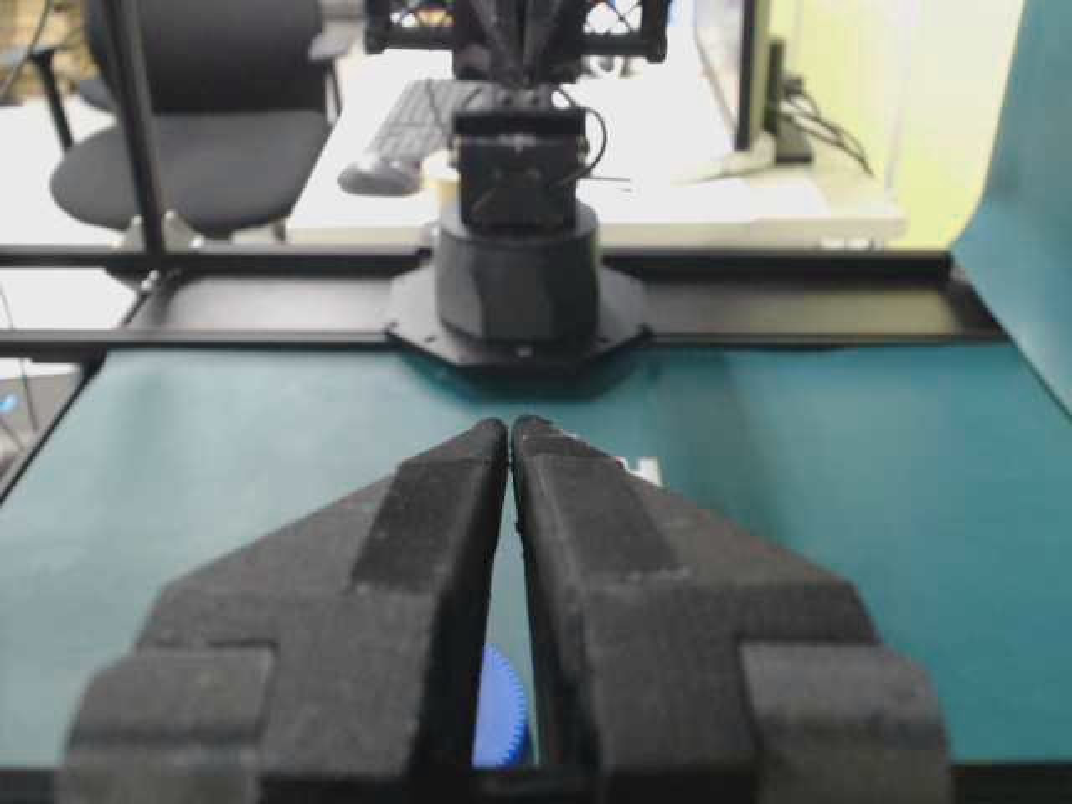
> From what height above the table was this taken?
0.38 meters
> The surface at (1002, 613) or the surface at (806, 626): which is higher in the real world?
The surface at (806, 626)
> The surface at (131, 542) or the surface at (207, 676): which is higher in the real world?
The surface at (207, 676)
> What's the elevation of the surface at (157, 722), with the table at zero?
0.33 meters
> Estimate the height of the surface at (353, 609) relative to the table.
0.33 meters
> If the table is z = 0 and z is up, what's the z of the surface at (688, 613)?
0.33 meters
